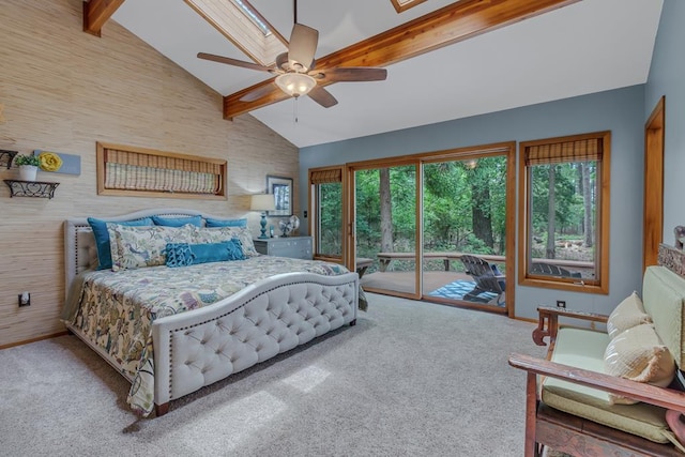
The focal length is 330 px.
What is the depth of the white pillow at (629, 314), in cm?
179.4
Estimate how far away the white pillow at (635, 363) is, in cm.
129.7
